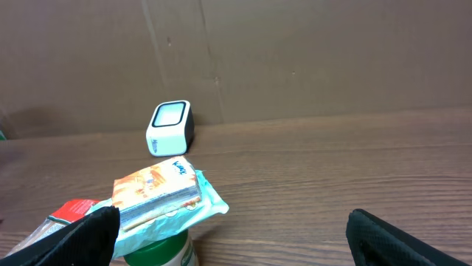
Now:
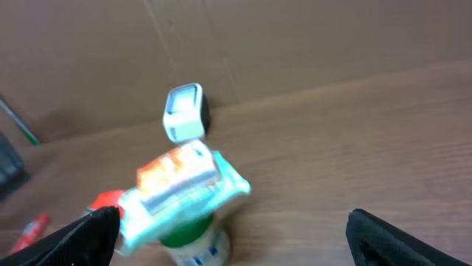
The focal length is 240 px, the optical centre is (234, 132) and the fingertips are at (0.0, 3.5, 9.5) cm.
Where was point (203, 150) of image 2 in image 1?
[186, 167]
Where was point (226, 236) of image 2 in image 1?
[196, 260]
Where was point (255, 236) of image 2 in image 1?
[227, 262]
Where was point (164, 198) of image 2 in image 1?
[139, 212]
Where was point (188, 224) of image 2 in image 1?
[158, 243]
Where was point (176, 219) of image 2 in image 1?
[147, 235]
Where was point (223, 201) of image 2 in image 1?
[199, 221]
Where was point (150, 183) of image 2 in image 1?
[125, 195]
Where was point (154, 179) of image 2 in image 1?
[131, 191]
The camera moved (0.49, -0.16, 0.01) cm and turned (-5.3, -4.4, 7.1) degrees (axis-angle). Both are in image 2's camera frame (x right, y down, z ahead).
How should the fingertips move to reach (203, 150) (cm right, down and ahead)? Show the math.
Same point in image 1: (186, 167)
Lens distortion: small
Without the rotation = (186, 167) rotated by (5.3, 4.4, -7.1) degrees = (208, 149)
Parallax in x = 208 - 203 = 5 px, too small to triangulate
Depth ~ 23.9 cm
Right of the camera = (x - centre x) * depth / focal length = (203 - 234) * 23.9 / 240 = -3.1 cm
Down from the camera = (y - centre y) * depth / focal length = (150 - 132) * 23.9 / 240 = 1.8 cm
From the fingertips = (right, down, depth) - fingertips = (-3.1, 1.8, 23.9) - (0.0, 3.5, 9.5) = (-3.1, -1.7, 14.4) cm
Between the fingers? no
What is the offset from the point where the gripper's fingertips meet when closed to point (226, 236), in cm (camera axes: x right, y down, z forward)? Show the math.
Same point in image 1: (196, 260)
Lens distortion: small
Without the rotation = (196, 260) rotated by (5.3, 4.4, -7.1) degrees = (230, 234)
Parallax in x = 230 - 226 = 4 px, too small to triangulate
Depth ~ 28.0 cm
Right of the camera ~ -0.9 cm
Down from the camera ~ 12.3 cm
From the fingertips = (right, down, depth) - fingertips = (-0.9, 12.3, 28.0) - (0.0, 3.5, 9.5) = (-0.9, 8.8, 18.5) cm
Between the fingers? no
